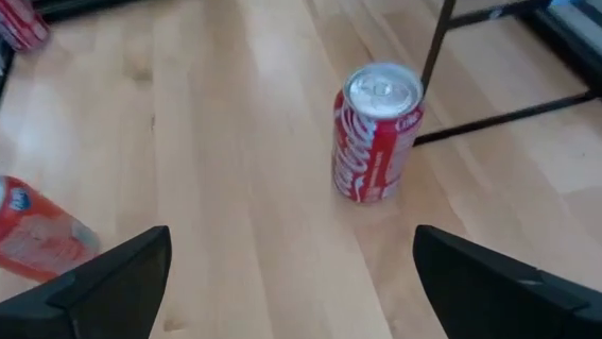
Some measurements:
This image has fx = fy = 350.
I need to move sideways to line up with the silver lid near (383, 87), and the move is 8 cm to the right.
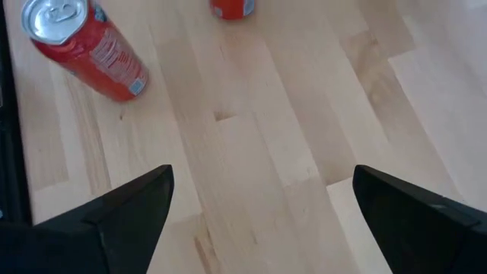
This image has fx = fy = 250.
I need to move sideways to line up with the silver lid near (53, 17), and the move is 17 cm to the left.
